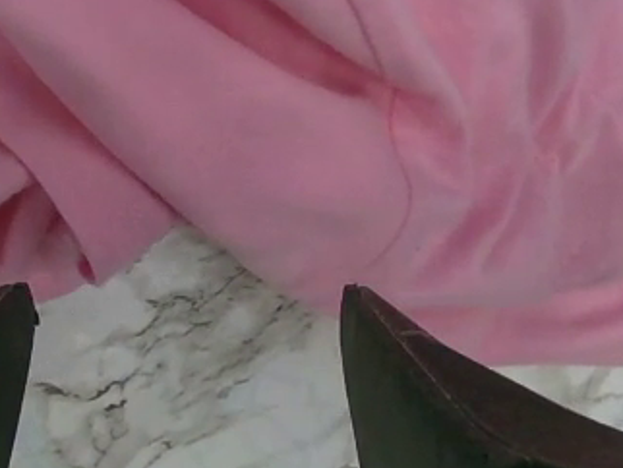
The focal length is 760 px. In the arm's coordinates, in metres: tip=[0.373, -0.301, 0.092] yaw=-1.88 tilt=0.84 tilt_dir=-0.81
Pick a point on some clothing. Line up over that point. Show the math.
Clothing: pixel (333, 0)
Spot straight below the gripper: (128, 271)
Error right in the picture ≈ 0.039 m
Error up in the picture ≈ 0.061 m
Picture right, in the arm's axes = (cos(yaw), sin(yaw)) = (cos(-1.88), sin(-1.88)) = (-0.304, -0.953)
Picture up, in the arm's axes = (-sin(yaw), cos(yaw)) = (0.953, -0.304)
Move = error right * picture right + error up * picture up = 0.039 * (-0.304, -0.953) + 0.061 * (0.953, -0.304) = (0.046, -0.056) m
Goal = tip + move = (0.373, -0.301) + (0.046, -0.056) = (0.419, -0.357) m
Length of the move = sqrt(0.046^2 + (-0.056)^2) = 0.072 m
Lined up to begin with (within 0.02 m)? 0.072 >= 0.02, so no
